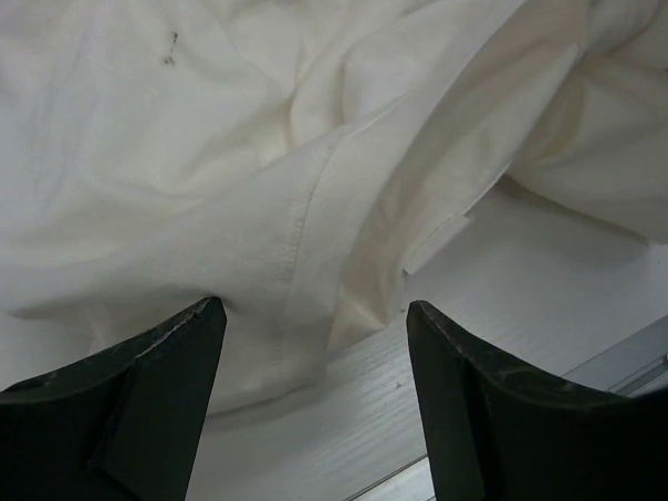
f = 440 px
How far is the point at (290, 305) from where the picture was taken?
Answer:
15.6 centimeters.
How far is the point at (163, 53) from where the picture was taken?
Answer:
19.7 centimeters.
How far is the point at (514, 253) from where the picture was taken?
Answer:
24.2 centimeters.
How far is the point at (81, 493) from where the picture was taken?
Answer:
6.9 centimeters.
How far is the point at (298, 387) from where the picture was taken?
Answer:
21.2 centimeters.
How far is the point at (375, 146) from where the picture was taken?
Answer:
15.2 centimeters.
